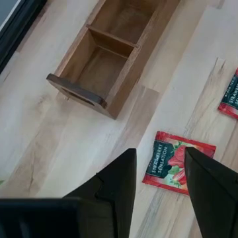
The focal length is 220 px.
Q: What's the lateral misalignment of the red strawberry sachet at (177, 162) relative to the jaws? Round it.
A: 3cm to the right
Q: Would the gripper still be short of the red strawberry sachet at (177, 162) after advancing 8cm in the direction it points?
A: Yes
